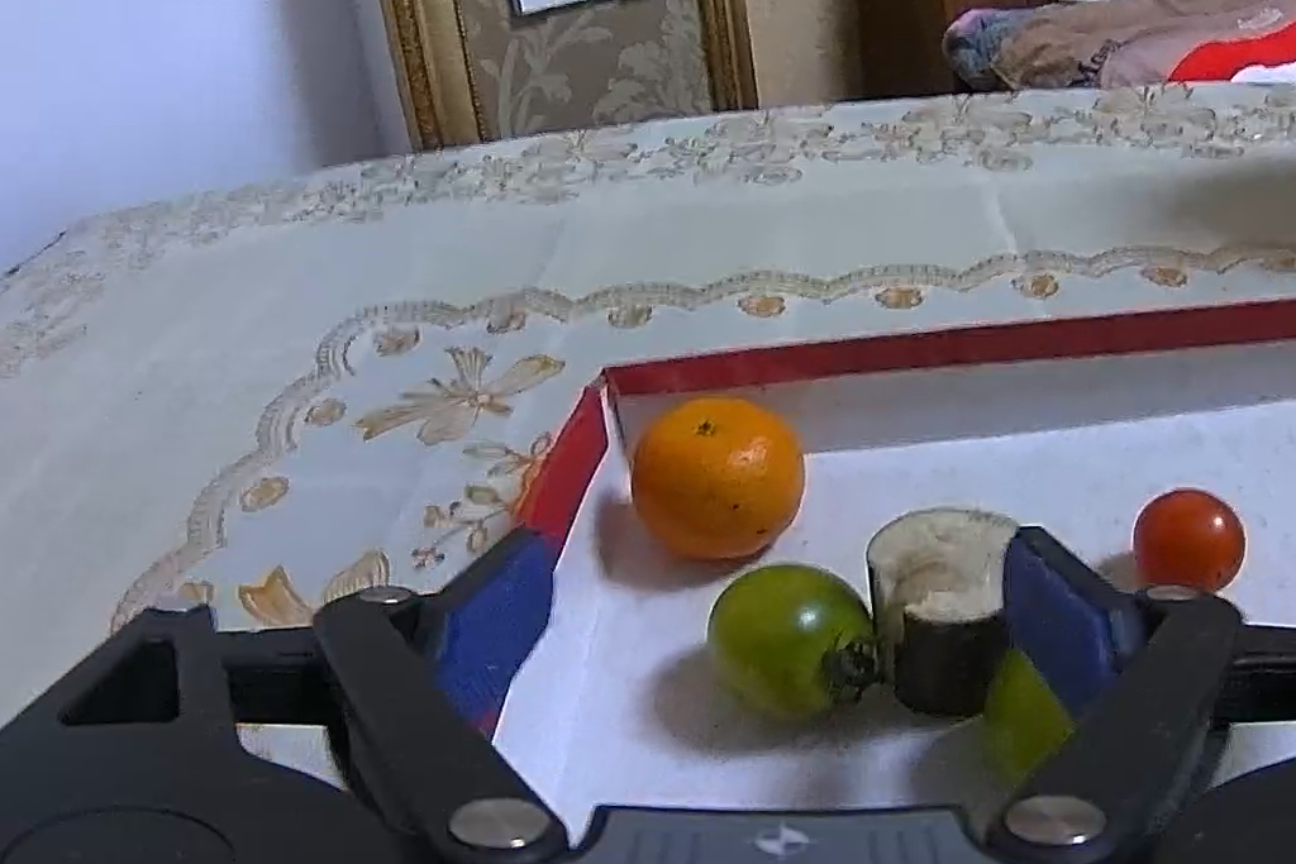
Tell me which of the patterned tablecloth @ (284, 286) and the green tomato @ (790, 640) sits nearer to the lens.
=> The green tomato
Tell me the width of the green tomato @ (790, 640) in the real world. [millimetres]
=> 33 mm
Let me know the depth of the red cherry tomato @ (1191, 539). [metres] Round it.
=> 0.20 m
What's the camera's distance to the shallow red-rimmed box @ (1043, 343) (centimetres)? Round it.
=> 27 cm
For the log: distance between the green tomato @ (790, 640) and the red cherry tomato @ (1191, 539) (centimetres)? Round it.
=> 9 cm
